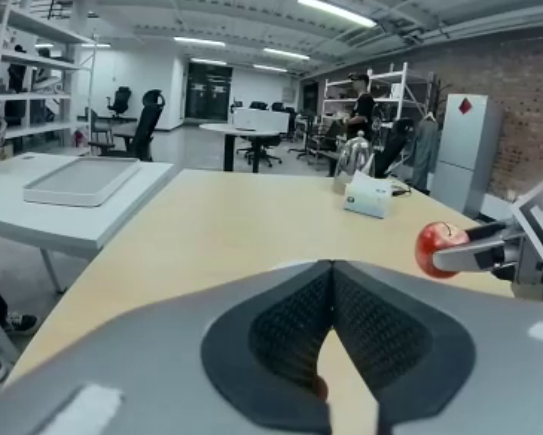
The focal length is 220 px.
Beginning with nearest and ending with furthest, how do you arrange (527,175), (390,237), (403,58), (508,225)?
(508,225) < (390,237) < (527,175) < (403,58)

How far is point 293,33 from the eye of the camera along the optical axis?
3.816 meters

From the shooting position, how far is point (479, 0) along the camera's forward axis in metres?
1.108

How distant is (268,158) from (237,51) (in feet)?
9.036

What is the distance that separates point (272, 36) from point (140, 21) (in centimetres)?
308.4

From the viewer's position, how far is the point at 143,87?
189.65 inches

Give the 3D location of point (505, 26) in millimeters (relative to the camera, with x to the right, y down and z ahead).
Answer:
(2528, -1995, 1006)

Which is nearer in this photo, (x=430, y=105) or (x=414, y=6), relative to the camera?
(x=414, y=6)

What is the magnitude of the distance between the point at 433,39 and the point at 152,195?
3908mm

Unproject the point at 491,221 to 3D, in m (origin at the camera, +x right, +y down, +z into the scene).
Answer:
(2.696, 0.233, 2.040)

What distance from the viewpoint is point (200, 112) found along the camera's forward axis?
506.8cm

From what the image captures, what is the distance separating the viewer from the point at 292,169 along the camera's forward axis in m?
3.907

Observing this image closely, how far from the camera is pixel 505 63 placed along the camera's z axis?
4.316ft

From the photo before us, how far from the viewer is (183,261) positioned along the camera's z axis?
1.408ft

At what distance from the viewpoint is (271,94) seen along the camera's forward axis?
503.2cm

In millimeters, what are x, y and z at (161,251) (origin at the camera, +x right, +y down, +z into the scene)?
(-213, 70, 449)

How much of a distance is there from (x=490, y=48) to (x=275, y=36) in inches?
169.56

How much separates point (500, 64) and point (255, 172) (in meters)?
3.529

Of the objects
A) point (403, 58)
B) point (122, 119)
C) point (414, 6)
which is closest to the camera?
point (414, 6)

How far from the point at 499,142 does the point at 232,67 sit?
17.844 ft

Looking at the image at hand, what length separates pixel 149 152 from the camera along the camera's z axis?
2.082m

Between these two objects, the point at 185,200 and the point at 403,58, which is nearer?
the point at 185,200

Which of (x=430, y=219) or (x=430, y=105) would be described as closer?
(x=430, y=219)
